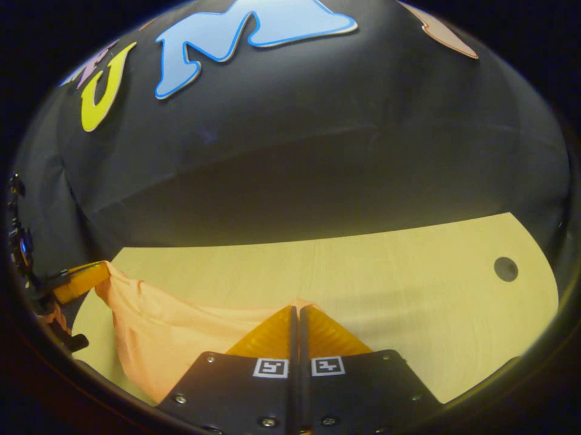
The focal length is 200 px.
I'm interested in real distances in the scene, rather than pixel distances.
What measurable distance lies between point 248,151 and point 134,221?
1.318ft

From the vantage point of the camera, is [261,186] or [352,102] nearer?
[352,102]

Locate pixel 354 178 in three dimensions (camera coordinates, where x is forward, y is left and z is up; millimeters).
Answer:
(260, -91, 63)

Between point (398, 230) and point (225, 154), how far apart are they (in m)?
0.311

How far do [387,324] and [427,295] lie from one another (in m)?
0.068

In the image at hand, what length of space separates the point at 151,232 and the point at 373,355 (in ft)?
1.719

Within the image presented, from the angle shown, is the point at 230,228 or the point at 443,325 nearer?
the point at 443,325

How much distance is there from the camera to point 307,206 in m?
0.297

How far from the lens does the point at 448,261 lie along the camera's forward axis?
20.5 cm

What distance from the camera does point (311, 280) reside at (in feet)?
0.835

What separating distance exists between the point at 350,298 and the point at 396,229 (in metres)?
0.164

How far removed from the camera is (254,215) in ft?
1.056

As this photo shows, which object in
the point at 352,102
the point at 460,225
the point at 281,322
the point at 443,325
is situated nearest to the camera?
the point at 281,322

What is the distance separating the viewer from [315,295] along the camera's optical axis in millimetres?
231

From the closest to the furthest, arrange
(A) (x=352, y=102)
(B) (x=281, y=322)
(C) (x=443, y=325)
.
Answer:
(B) (x=281, y=322) → (C) (x=443, y=325) → (A) (x=352, y=102)

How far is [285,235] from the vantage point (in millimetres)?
336

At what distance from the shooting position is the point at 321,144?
0.239 metres

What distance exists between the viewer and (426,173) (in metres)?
0.231

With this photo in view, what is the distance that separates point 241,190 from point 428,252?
1.019 feet

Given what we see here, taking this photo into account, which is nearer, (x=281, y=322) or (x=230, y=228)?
(x=281, y=322)

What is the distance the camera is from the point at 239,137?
24.8cm

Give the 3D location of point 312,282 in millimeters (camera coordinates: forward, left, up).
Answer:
(250, -30, -101)

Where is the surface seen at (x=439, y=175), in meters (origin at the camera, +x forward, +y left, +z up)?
(0.226, -0.227, 0.075)
